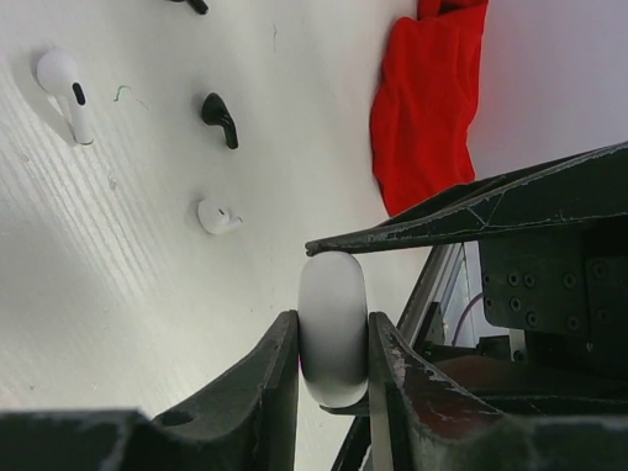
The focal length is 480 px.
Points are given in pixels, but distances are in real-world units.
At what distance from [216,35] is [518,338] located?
21.2 centimetres

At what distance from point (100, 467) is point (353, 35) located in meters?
0.43

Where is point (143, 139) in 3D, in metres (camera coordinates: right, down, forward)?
(-0.074, -0.042, 0.217)

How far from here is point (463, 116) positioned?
1.636 ft

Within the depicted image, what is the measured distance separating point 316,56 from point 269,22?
0.06 metres

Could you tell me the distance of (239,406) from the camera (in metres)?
0.08

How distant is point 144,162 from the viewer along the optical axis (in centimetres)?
21.7

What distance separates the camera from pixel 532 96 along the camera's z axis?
65.1 cm

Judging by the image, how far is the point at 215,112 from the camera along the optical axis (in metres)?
0.25

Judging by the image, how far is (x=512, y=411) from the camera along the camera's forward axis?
0.14 metres

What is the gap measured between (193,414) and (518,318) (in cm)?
14.5

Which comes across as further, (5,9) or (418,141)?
(418,141)

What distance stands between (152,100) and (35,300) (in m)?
0.10

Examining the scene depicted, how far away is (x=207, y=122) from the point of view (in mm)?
250

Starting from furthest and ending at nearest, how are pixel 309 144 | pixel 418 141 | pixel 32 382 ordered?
pixel 418 141, pixel 309 144, pixel 32 382

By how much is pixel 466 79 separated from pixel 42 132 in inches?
17.29

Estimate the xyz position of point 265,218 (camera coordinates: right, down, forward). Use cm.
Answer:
(-2.9, -1.0, 29.9)

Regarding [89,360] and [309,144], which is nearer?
[89,360]

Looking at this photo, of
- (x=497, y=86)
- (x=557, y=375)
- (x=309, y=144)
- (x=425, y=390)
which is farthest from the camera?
(x=497, y=86)

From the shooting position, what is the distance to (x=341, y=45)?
0.40 metres

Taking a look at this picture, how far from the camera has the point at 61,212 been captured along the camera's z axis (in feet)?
0.60

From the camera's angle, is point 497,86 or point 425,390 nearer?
point 425,390

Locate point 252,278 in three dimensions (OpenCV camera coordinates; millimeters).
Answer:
(-36, 25, 286)
